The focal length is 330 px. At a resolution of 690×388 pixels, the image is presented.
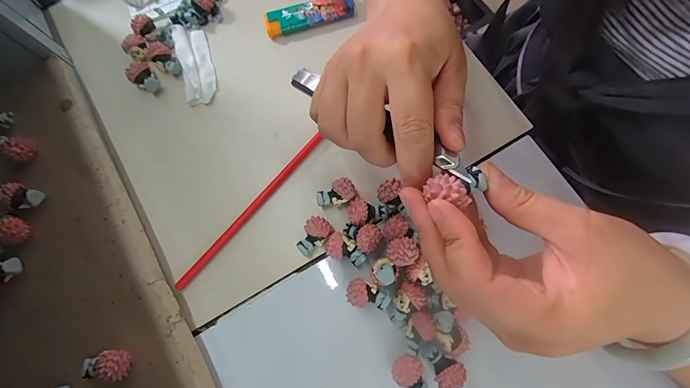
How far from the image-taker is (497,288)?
126 millimetres

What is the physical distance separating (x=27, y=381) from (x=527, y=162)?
389mm

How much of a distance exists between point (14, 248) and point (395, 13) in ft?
1.022

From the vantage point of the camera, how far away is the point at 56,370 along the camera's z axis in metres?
0.219

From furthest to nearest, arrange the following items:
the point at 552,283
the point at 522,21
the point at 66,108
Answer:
the point at 522,21 → the point at 66,108 → the point at 552,283

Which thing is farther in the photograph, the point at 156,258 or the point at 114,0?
the point at 114,0

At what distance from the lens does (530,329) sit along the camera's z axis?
0.408ft

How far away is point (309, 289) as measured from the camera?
24.5cm

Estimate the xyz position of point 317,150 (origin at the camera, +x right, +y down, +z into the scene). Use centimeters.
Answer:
(-2.2, -3.5, 26.7)

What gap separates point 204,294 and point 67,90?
0.678ft

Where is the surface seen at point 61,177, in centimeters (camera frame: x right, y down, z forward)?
(-22.3, -1.3, 25.5)

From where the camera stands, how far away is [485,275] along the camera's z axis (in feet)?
0.418

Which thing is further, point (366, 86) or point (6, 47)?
point (6, 47)

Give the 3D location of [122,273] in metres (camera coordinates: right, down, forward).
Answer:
(-0.158, 0.057, 0.232)

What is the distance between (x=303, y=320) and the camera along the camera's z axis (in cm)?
24.2

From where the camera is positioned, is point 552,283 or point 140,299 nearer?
point 552,283

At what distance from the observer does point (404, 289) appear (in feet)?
0.729

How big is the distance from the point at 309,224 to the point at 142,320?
13.2 centimetres

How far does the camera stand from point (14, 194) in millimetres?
237

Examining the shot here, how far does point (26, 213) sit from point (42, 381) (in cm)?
12.1

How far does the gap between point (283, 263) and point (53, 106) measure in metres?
0.234

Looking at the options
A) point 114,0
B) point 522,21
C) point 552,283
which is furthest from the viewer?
point 522,21

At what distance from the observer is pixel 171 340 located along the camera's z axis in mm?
222
